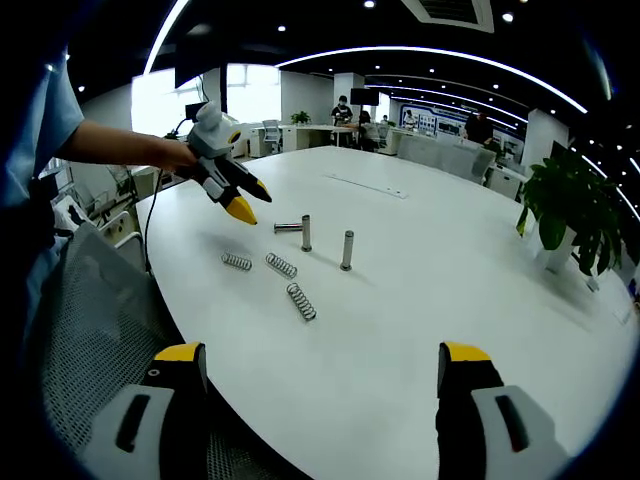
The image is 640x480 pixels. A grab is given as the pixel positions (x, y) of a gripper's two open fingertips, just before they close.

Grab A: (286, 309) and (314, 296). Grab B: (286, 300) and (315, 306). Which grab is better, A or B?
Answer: A

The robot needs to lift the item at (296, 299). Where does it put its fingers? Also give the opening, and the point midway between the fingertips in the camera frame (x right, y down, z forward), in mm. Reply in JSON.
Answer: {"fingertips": [[286, 308], [313, 298]], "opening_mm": 36, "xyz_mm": [-27, 66, 243]}

